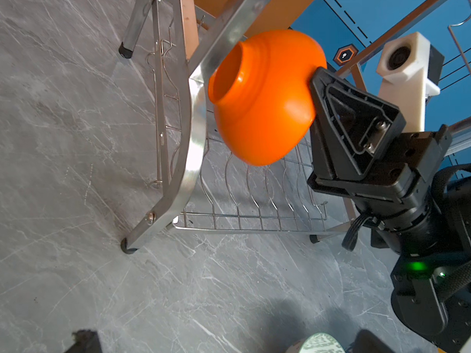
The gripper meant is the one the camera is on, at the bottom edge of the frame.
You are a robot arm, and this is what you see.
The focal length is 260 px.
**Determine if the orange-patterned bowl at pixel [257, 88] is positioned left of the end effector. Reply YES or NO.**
NO

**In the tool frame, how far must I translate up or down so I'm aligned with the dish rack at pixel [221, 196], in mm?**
69 mm down

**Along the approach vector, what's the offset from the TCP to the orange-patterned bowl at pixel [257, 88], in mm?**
141 mm

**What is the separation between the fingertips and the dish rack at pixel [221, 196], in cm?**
26.3 cm

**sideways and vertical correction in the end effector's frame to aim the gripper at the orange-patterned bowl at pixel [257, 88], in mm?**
23 mm to the right; 69 mm up

